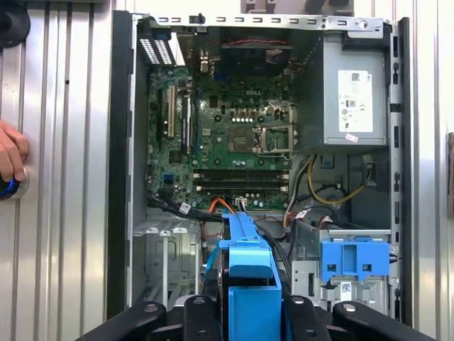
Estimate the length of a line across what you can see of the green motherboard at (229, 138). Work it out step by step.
True span: about 24.4 cm
Endpoints: (149, 137), (293, 140)
Span in the image = sqrt((293 - 149)^2 + (140 - 137)^2) = 144 px
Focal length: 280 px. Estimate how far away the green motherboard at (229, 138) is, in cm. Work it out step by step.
Distance = focal length * true span / span in the image = 280 * 24.4 / 144 = 47.4 cm
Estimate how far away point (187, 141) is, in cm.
41.4
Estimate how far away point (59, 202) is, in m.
0.494
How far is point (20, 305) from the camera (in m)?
0.484
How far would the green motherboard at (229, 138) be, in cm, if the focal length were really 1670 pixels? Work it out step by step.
Distance = focal length * true span / span in the image = 1670 * 24.4 / 144 = 283.0 cm
